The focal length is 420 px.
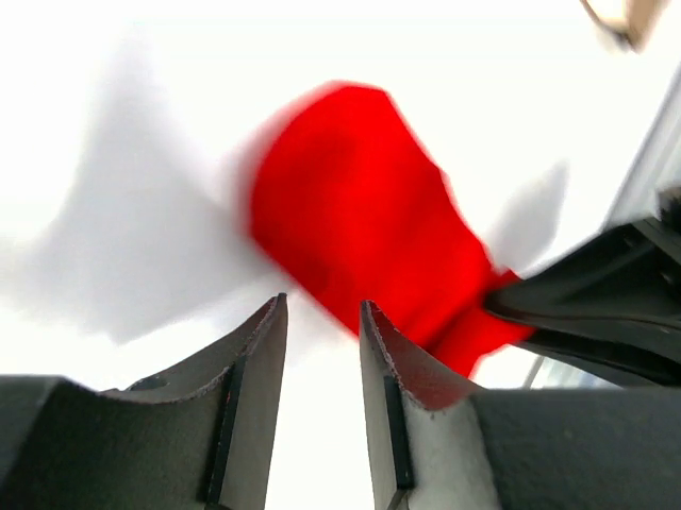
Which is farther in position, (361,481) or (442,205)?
(361,481)

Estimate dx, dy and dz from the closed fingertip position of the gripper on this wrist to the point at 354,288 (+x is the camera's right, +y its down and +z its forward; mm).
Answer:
(13, -5, 29)

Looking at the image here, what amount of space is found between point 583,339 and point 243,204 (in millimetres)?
160

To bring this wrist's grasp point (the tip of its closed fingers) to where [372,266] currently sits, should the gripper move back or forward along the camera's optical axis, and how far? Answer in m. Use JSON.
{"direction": "forward", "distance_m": 0.030}

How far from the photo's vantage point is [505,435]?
0.031m

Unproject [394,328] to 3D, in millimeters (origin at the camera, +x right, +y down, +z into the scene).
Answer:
(15, 19, 112)

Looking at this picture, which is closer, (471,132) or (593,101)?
(471,132)

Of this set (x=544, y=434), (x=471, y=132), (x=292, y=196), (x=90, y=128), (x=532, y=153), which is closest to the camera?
(x=544, y=434)

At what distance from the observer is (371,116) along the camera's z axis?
16.3 centimetres

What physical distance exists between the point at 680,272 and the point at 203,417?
18.2 centimetres

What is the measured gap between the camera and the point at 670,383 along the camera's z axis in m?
0.160

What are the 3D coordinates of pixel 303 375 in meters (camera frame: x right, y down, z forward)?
(-0.016, 0.053, 0.188)

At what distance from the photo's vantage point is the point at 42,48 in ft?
0.365

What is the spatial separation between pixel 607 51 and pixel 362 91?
0.562ft

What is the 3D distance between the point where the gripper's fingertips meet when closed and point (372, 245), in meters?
0.041

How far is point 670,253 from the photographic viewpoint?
162 mm

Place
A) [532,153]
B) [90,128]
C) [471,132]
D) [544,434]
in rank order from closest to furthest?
1. [544,434]
2. [90,128]
3. [471,132]
4. [532,153]

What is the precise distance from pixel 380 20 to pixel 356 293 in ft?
0.359

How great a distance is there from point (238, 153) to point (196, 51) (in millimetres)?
34

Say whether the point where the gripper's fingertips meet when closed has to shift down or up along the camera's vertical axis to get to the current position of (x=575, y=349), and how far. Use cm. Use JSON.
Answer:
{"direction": "down", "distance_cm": 2.3}

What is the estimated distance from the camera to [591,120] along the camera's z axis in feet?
0.805

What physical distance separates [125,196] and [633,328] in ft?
0.616

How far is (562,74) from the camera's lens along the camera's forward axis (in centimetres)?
22.1

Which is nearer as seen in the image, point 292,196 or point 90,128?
point 90,128

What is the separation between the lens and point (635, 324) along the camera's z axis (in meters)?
0.155

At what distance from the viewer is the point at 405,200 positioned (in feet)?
0.592

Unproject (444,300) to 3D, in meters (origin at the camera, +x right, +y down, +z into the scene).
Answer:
(0.051, 0.021, 0.202)
